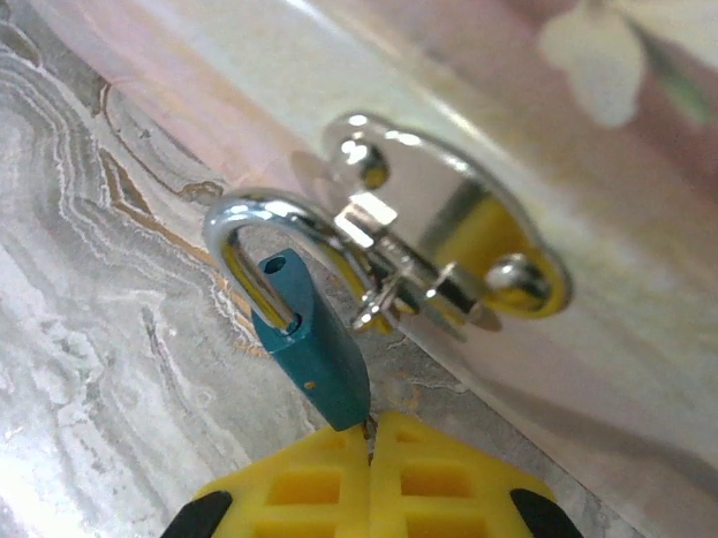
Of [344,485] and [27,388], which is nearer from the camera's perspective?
[344,485]

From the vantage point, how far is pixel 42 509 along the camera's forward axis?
95 millimetres

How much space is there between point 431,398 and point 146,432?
65mm

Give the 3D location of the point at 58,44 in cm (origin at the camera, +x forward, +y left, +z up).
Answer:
(12.1, 8.0, 6.0)

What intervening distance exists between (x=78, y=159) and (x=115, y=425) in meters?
0.066

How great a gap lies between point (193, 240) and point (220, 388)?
3.7 cm

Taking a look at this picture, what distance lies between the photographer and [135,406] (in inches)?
3.99

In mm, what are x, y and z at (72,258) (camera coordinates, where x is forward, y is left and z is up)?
(108, 69, 2)

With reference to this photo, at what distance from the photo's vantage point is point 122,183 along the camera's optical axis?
113 millimetres

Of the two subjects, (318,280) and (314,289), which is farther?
(318,280)

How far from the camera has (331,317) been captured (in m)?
0.082

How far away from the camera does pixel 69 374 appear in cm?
10.2

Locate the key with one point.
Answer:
(364, 427)

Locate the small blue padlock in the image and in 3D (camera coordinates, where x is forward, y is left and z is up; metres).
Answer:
[315,361], at (0.073, 0.007, -0.015)

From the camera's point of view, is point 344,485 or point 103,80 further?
point 103,80

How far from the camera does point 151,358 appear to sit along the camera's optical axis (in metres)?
0.104

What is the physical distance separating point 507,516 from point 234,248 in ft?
0.166

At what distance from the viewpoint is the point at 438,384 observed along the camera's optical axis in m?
0.108

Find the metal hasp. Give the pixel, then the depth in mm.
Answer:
[445,243], 53 mm

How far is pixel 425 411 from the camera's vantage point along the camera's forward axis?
0.106m
